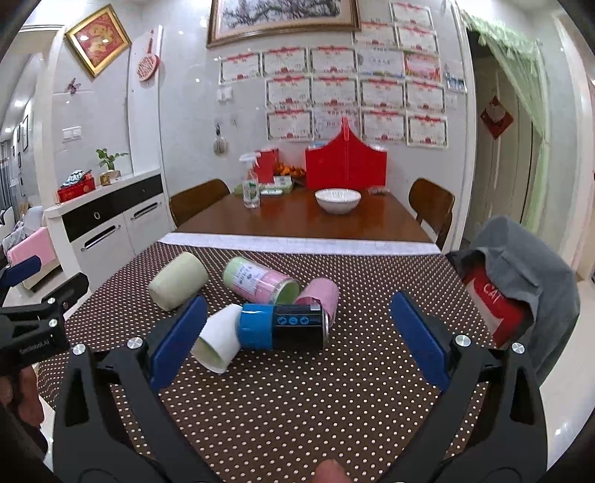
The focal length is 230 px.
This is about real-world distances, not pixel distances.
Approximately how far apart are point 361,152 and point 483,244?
72.0cm

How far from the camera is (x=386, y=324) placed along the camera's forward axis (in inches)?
12.89

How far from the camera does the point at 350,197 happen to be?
2.846 feet

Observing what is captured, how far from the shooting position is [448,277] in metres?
0.418

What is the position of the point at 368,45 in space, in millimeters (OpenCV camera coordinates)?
(409, -1080, 972)

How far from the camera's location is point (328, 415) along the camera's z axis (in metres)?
0.199

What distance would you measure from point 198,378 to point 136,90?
78.28 inches

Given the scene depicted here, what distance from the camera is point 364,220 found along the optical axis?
0.753 metres

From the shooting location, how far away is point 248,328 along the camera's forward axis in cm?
27.2

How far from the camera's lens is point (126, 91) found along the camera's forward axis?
3.979ft

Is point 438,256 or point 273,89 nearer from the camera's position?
point 438,256

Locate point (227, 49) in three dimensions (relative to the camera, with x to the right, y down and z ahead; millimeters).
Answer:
(-456, -1166, 1085)

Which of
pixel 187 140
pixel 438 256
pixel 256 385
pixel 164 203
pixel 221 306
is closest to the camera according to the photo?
pixel 256 385

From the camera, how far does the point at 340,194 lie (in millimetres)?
891

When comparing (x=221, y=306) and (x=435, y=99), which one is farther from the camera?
(x=435, y=99)

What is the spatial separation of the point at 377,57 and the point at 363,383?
147.1 centimetres

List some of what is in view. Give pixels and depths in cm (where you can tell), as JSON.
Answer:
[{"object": "dotted tablecloth", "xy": [298, 401], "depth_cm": 22.0}, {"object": "paper cup", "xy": [218, 344], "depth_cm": 24.2}, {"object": "black can", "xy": [286, 327], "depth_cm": 26.9}, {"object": "clear jar", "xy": [260, 282]}, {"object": "pink cup", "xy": [320, 297], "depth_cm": 32.0}, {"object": "matte pale green cup", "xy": [179, 281], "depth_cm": 36.4}]

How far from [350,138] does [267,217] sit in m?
0.589
